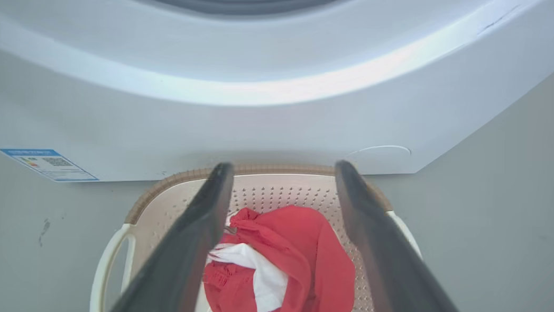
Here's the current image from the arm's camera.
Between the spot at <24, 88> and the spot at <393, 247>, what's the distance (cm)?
About 31.8 cm

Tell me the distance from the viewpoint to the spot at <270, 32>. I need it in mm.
About 212 mm

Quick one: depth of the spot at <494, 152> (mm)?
About 525 mm

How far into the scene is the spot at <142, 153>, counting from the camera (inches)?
About 13.7 in

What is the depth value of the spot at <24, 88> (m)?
About 0.234 m

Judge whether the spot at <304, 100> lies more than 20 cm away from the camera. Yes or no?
Yes

